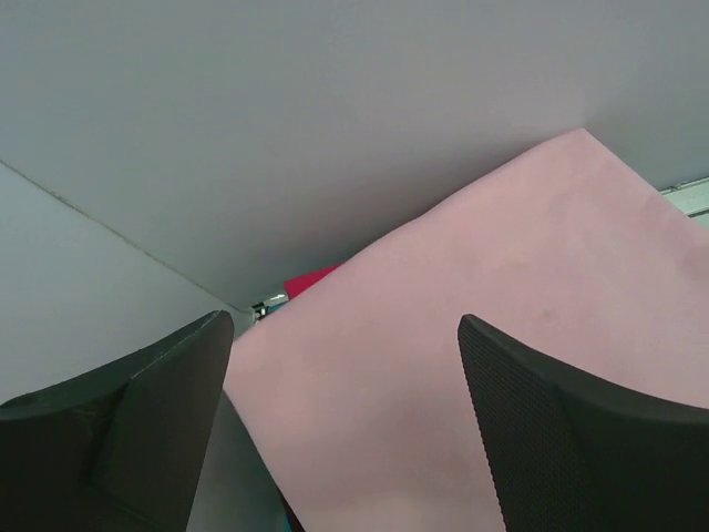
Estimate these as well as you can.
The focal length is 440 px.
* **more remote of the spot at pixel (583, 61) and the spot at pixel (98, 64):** The spot at pixel (583, 61).
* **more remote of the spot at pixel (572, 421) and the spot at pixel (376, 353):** The spot at pixel (376, 353).
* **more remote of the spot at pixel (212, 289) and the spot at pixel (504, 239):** The spot at pixel (212, 289).
